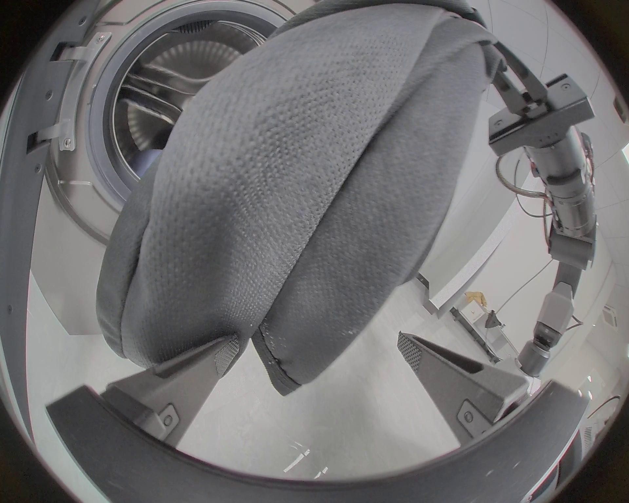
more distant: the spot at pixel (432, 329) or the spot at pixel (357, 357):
the spot at pixel (432, 329)
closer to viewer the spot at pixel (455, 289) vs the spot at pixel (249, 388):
the spot at pixel (249, 388)
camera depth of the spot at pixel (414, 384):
61.1 cm
